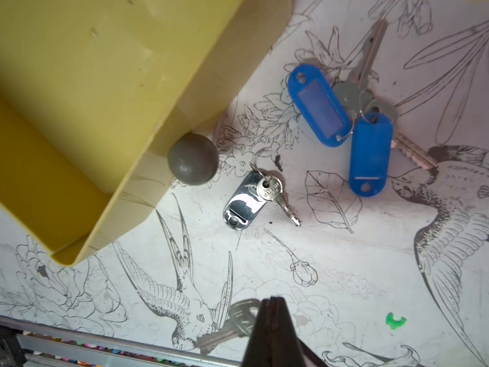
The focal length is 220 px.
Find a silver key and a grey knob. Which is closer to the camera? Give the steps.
Silver key: pixel (237, 326), depth ≈ 19.7 cm
Grey knob: pixel (193, 159), depth ≈ 11.8 cm
Compare the depths: 11.8 < 19.7
Closer: grey knob
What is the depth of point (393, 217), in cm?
14.3
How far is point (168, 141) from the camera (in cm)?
11.3
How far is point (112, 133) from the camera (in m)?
0.166
